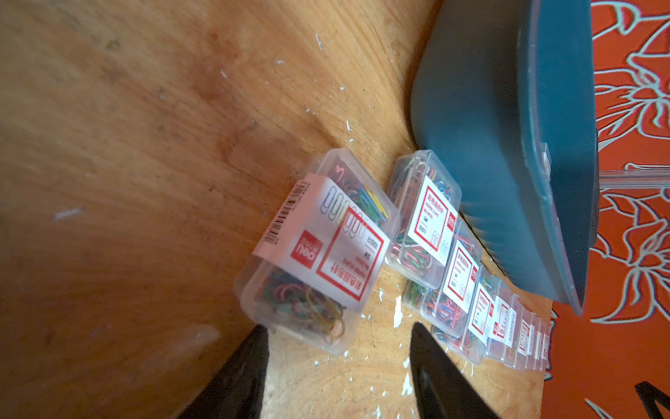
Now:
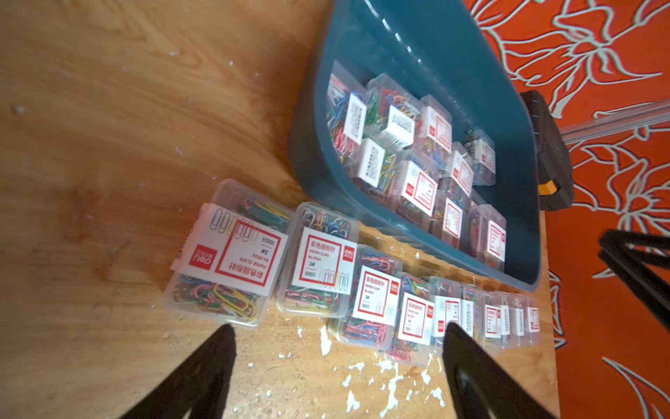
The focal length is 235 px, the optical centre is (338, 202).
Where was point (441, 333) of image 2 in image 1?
[494, 336]
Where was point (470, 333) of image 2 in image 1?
[510, 344]
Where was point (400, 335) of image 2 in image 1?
[469, 326]
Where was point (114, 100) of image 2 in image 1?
out of view
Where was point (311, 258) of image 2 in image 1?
[425, 212]
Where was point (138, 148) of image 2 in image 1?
[283, 16]
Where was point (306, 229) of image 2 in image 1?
[426, 179]
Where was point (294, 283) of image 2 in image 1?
[410, 234]
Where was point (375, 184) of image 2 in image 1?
hidden
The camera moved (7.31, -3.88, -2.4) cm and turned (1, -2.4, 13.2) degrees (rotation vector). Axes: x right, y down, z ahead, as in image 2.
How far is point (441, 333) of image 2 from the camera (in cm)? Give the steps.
Same point in image 1: (494, 336)
Lens distortion: small, but non-square pixels can throw off triangulation
Estimated depth ≈ 22.8 cm
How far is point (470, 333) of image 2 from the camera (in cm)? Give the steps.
Same point in image 1: (510, 344)
Lens distortion: small, but non-square pixels can throw off triangulation
Estimated depth ≈ 26.1 cm
